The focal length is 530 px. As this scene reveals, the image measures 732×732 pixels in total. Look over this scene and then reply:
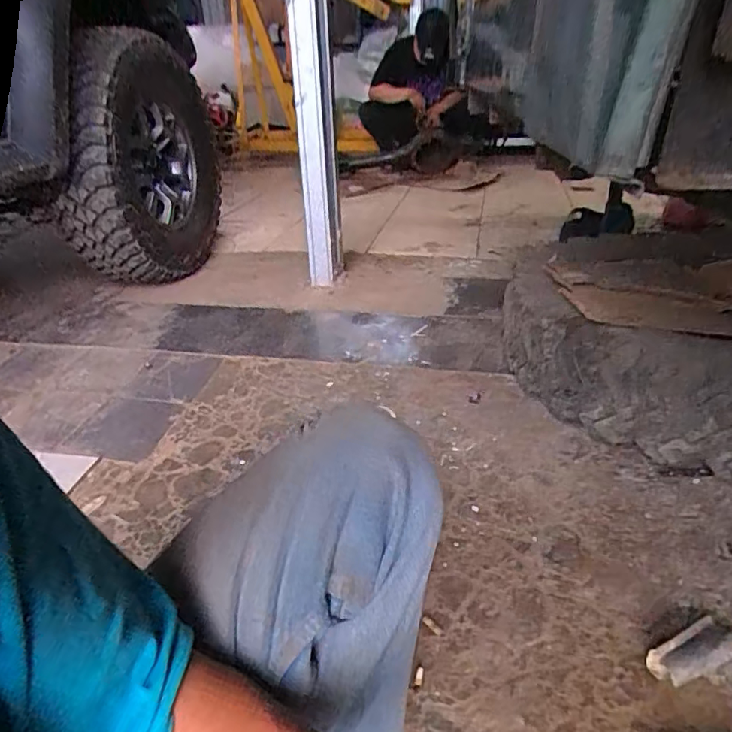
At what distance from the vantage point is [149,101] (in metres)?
1.402

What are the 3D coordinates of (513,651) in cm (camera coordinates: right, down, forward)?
(19.4, 37.5, 68.9)

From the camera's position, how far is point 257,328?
1415 millimetres

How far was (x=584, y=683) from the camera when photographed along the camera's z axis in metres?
0.651

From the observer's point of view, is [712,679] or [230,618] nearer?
[230,618]

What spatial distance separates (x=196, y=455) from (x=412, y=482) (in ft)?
2.406

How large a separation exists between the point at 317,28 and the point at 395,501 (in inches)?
54.67

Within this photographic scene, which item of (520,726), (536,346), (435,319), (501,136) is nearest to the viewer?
(520,726)

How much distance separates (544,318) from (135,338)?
0.984 metres

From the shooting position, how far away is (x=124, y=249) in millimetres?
1353

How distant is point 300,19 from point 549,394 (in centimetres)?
105.6

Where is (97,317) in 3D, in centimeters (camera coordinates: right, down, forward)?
(-71.2, -12.8, 139.2)

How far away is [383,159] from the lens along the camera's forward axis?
254.7 cm

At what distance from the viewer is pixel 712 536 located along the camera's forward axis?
80.3cm

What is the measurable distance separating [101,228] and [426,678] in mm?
1212

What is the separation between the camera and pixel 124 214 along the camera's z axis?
4.331 ft

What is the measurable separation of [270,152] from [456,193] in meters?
1.014

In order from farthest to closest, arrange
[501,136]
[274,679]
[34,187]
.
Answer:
1. [501,136]
2. [34,187]
3. [274,679]

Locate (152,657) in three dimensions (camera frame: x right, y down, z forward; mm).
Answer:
(-117, 159, 287)

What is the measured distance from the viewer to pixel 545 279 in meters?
1.070

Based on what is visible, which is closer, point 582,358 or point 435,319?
point 582,358

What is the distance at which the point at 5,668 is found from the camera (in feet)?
0.741
